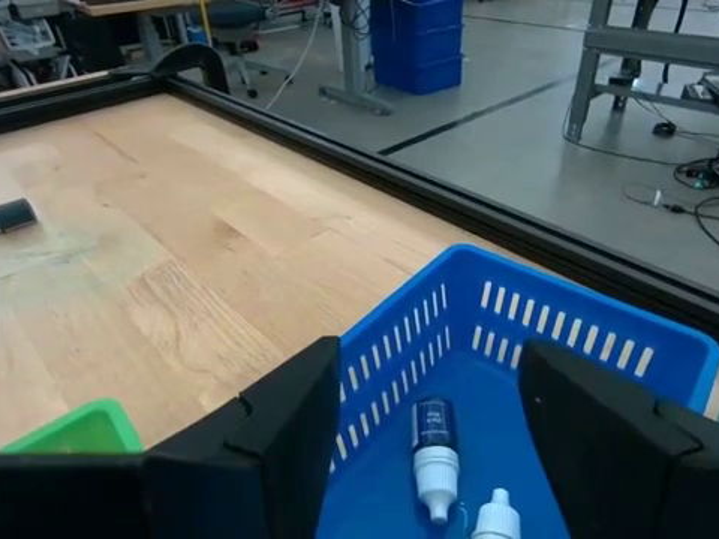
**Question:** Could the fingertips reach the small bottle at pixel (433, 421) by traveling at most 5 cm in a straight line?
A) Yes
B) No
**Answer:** B

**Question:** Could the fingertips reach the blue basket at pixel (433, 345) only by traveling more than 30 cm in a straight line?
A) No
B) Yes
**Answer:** A

